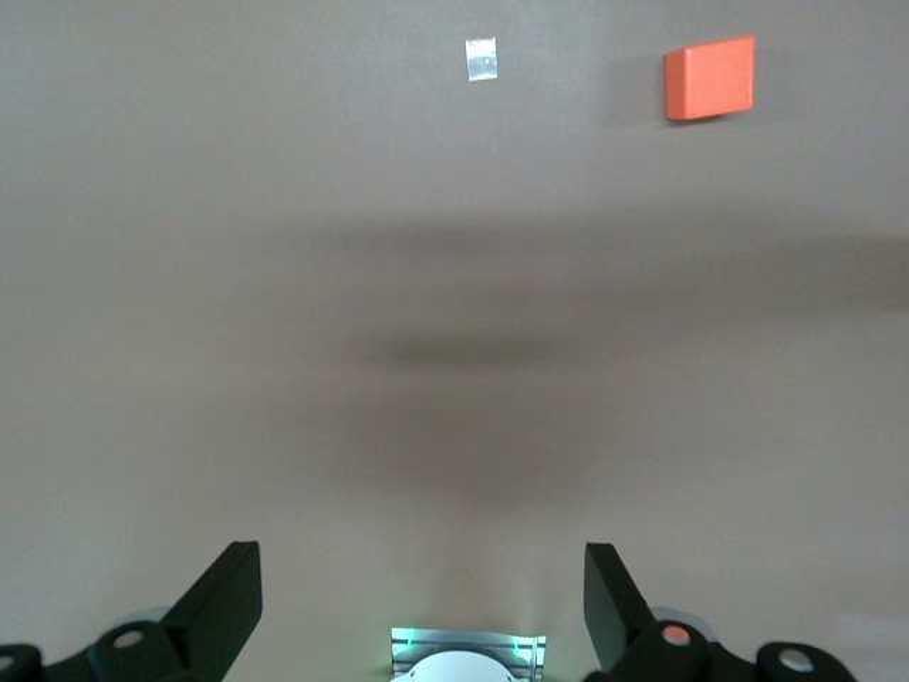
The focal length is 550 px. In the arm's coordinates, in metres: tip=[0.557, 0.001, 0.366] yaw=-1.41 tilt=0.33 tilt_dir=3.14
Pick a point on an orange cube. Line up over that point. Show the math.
Orange cube: pixel (708, 74)
Going straight down, the gripper lands at: (467, 252)
Gap right in the picture ≈ 0.181 m
Gap up in the picture ≈ 0.142 m
Picture right, in the arm's axes = (cos(yaw), sin(yaw)) = (cos(-1.41), sin(-1.41)) = (0.160, -0.987)
Picture up, in the arm's axes = (-sin(yaw), cos(yaw)) = (0.987, 0.160)
Move = gap right * picture right + gap up * picture up = 0.181 * (0.160, -0.987) + 0.142 * (0.987, 0.160) = (0.169, -0.156) m
Target = tip + move = (0.557, 0.001) + (0.169, -0.156) = (0.726, -0.155) m
Distance to move = sqrt(0.169^2 + (-0.156)^2) = 0.230 m
Already lined up (within 0.02 m)? 0.230 >= 0.02, so no
